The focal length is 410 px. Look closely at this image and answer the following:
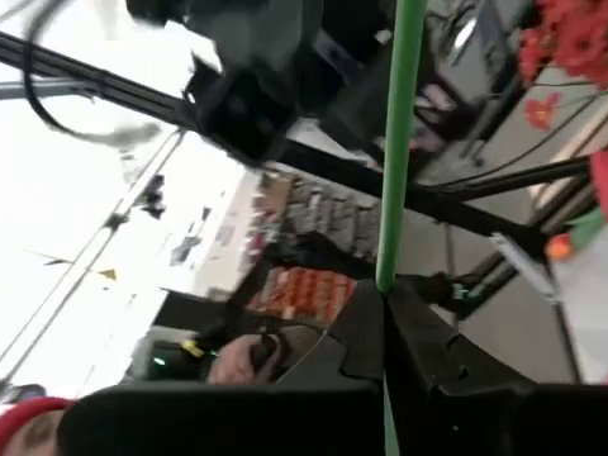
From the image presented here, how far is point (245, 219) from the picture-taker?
14.589 ft

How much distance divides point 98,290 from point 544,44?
3.832 metres

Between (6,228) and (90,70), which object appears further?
(6,228)

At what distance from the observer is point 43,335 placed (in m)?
3.295

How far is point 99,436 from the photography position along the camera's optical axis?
37mm

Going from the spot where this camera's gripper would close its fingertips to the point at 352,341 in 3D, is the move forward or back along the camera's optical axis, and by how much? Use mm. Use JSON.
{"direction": "back", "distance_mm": 37}

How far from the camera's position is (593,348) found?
1.769 feet

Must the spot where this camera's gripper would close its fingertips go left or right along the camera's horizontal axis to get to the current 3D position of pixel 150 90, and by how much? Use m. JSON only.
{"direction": "left", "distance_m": 0.268}

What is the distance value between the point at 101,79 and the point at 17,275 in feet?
10.907

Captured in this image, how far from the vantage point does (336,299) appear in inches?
145.20

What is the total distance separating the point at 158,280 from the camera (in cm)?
379.1

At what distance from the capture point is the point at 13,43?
669mm

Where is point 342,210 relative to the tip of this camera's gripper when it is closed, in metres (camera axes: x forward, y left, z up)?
(4.682, -0.441, 0.217)

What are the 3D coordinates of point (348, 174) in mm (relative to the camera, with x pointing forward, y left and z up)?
(674, -75, 88)

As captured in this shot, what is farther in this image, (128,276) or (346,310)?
(128,276)

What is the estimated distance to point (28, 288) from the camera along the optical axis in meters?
3.382

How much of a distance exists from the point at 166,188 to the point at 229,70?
436.2cm

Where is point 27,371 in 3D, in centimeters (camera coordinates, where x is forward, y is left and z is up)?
(314.7, 199.5, -104.4)

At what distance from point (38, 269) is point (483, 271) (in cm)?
359.0

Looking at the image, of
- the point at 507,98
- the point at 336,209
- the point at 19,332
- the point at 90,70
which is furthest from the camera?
the point at 336,209

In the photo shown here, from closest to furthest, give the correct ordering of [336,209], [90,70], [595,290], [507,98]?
[595,290], [90,70], [507,98], [336,209]

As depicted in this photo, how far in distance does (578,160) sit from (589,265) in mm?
164

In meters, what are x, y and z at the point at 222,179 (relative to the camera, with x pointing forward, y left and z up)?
(4.649, 0.884, 0.535)

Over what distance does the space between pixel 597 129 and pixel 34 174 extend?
4032mm

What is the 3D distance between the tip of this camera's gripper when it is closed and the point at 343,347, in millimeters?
41

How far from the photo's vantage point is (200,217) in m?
4.324

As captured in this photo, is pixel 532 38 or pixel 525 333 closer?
pixel 532 38
